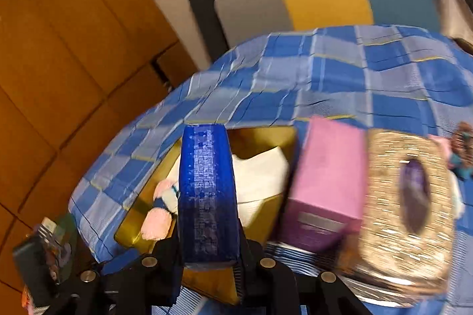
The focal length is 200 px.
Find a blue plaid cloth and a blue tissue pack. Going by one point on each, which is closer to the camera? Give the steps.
Blue plaid cloth: at (259, 83), depth ≈ 56.4 cm
Blue tissue pack: at (207, 211), depth ≈ 9.0 cm
Compare the depths: 9.0 < 56.4
Closer to the camera: blue tissue pack
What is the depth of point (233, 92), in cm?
59.6
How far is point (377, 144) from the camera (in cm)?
15.3
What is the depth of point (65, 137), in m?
0.816
